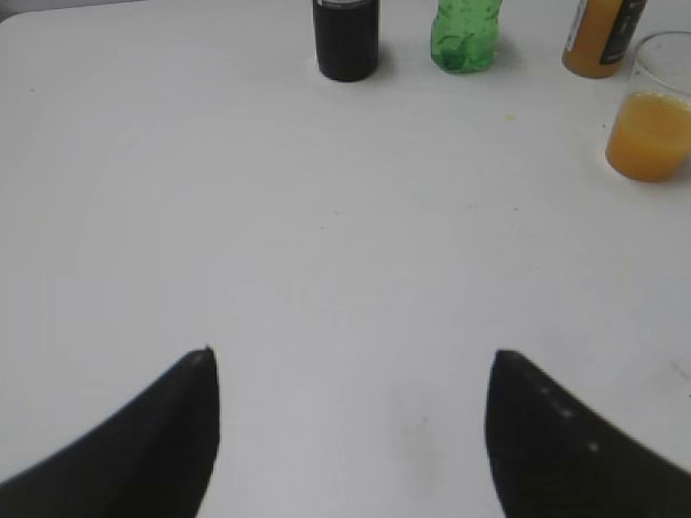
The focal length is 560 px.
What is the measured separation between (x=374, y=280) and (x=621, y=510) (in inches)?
12.69

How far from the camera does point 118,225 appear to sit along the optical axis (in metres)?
0.425

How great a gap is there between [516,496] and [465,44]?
0.469 m

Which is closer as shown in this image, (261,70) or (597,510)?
(597,510)

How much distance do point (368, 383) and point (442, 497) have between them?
74 millimetres

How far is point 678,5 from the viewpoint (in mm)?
583

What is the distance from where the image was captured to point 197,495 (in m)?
0.109

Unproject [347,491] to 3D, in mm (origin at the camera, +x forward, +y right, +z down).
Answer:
(310, 1, 125)

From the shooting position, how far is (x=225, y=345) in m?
0.362

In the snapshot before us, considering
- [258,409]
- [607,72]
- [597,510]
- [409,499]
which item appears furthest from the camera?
[607,72]

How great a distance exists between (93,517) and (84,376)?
0.318m

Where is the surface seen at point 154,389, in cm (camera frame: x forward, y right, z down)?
(10.0, -3.3, 2.3)

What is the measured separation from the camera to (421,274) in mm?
391

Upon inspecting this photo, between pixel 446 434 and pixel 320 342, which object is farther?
pixel 320 342

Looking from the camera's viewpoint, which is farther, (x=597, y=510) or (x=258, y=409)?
(x=258, y=409)

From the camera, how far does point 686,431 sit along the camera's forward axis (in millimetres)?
325

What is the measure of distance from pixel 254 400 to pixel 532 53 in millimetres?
418

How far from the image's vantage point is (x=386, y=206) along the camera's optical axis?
0.430 metres

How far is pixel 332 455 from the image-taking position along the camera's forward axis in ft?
1.051

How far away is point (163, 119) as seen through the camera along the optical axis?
0.497 m

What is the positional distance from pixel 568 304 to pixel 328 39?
300 mm

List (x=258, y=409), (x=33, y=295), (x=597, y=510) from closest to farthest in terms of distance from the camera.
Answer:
1. (x=597, y=510)
2. (x=258, y=409)
3. (x=33, y=295)

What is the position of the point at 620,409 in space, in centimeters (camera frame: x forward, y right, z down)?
(33.3, 15.8, 8.6)
